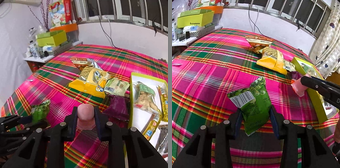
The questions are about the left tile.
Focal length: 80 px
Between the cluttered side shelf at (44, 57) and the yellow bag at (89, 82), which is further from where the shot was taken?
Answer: the cluttered side shelf
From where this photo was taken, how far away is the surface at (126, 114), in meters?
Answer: 0.142 meters
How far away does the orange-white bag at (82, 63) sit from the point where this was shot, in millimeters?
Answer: 244 millimeters
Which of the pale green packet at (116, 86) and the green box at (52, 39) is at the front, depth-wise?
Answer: the pale green packet
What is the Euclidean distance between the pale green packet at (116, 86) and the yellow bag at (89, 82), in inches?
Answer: 3.0 inches
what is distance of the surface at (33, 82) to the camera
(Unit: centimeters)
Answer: 32.9 centimeters
